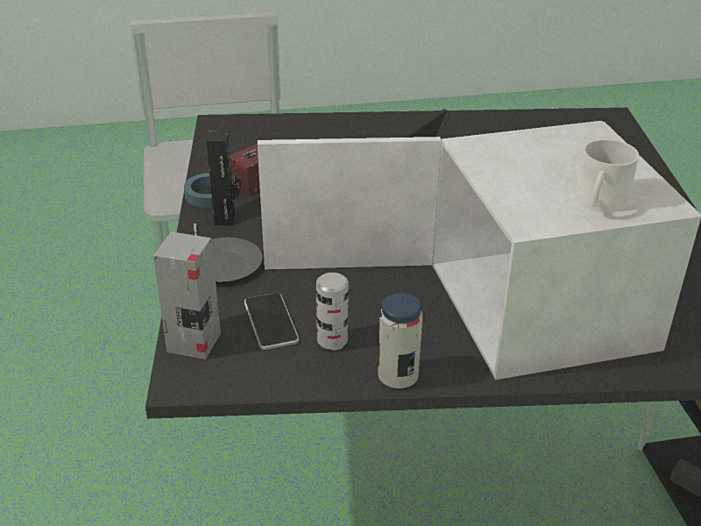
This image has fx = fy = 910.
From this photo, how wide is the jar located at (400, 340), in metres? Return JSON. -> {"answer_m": 0.06}
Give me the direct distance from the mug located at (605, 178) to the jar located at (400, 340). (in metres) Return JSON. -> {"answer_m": 0.40}
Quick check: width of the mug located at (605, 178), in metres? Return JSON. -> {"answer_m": 0.08}
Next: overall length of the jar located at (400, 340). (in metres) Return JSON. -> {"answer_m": 0.16}
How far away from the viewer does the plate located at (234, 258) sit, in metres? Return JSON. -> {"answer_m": 1.77}
